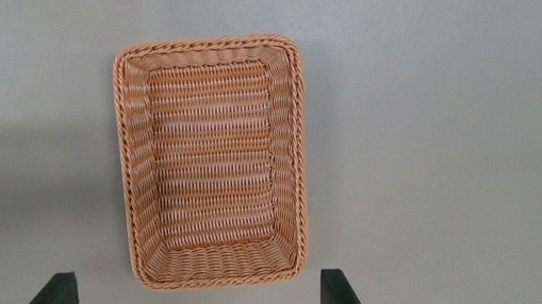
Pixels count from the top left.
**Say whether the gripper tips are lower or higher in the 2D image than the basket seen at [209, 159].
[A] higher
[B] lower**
B

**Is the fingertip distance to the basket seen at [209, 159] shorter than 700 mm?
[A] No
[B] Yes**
B

